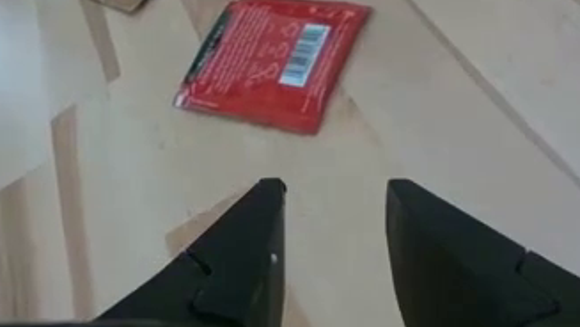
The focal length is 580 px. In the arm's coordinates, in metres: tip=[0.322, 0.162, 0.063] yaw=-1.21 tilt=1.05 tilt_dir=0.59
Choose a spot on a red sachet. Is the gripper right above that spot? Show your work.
Red sachet: at (265, 71)
Where the gripper would land: (419, 318)
Offset right in the picture ≈ -0.049 m
Offset up in the picture ≈ 0.106 m
Picture right, in the arm's axes = (cos(yaw), sin(yaw)) = (cos(-1.21), sin(-1.21)) = (0.353, -0.936)
Picture up, in the arm's axes = (-sin(yaw), cos(yaw)) = (0.936, 0.353)
Move = offset right × picture right + offset up × picture up = -0.049 × (0.353, -0.936) + 0.106 × (0.936, 0.353) = (0.082, 0.083) m
New position = tip + move = (0.322, 0.162) + (0.082, 0.083) = (0.404, 0.245) m
Distance to move = √(0.082² + 0.083²) = 0.117 m
Lined up (within 0.02 m)? 0.117 ≥ 0.02, so no
